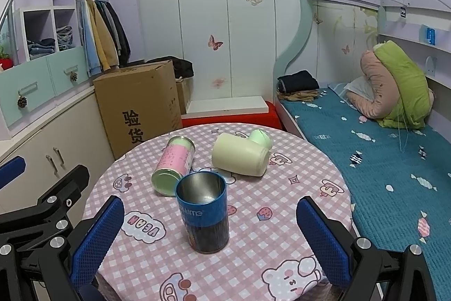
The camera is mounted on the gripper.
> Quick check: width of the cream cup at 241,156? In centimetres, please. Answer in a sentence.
To fit around the cream cup at 241,156, the fingers should spread 7.0 cm.
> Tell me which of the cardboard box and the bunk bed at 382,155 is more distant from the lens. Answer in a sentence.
Between the bunk bed and the cardboard box, the one that lies farther from the camera is the cardboard box.
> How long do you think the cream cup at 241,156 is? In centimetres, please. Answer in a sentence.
The maximum extent of the cream cup at 241,156 is roughly 11.4 cm.
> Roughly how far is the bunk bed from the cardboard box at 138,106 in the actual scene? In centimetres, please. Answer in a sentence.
The direct distance between the bunk bed and the cardboard box works out to 136.4 cm.
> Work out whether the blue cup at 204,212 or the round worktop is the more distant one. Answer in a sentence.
Between the round worktop and the blue cup at 204,212, the one that lies farther from the camera is the round worktop.
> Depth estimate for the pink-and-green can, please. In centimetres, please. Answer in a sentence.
The pink-and-green can lies at roughly 39.4 cm from the camera.
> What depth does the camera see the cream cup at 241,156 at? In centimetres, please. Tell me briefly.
The cream cup at 241,156 sits 41.3 cm from the camera.
